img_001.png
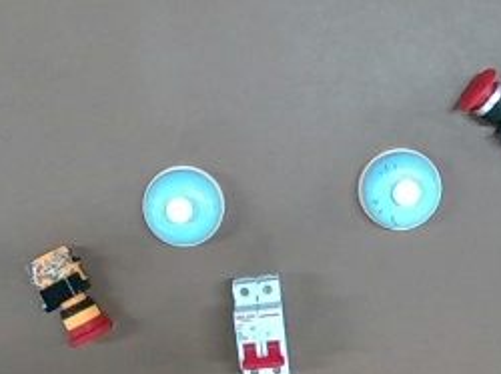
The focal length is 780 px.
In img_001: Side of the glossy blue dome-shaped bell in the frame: right.
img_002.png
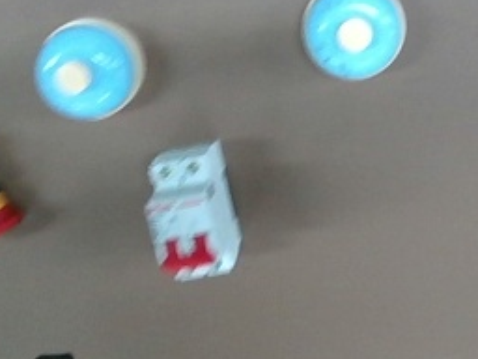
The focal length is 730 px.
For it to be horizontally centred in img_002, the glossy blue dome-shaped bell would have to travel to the right.
